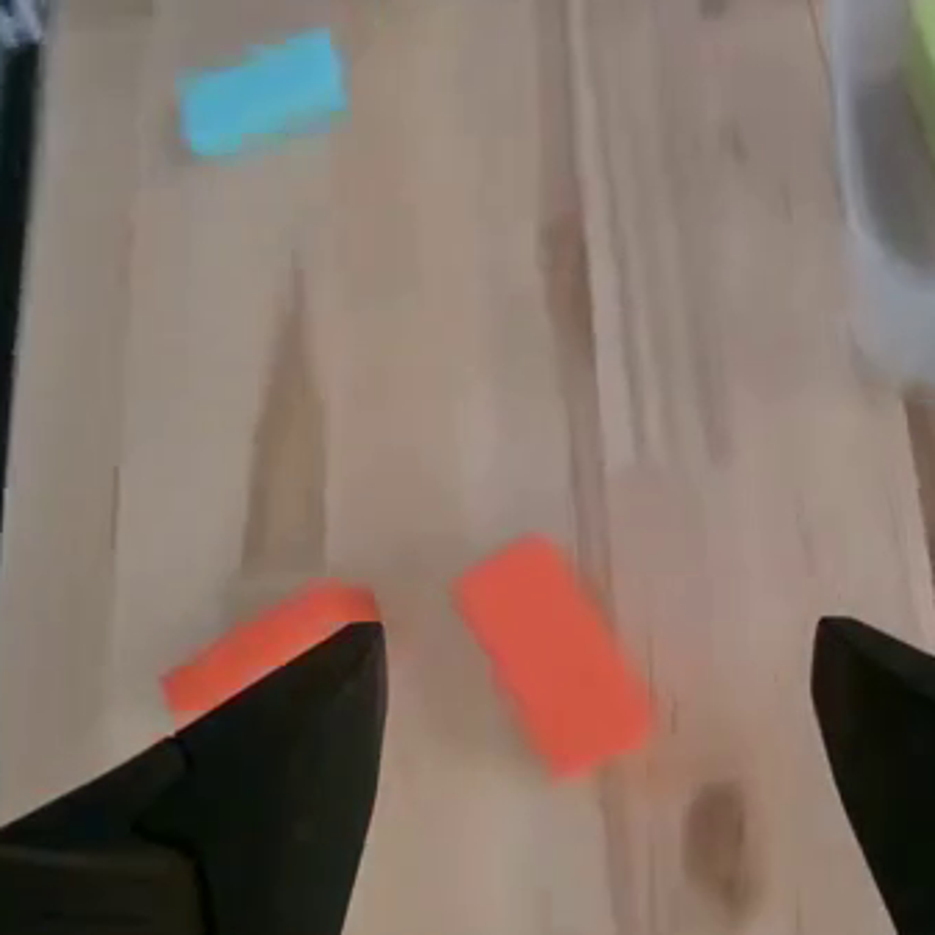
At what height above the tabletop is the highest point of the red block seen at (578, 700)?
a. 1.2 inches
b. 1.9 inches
a
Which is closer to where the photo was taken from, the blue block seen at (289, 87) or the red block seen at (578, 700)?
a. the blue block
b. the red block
b
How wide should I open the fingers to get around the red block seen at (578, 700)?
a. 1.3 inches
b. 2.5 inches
a
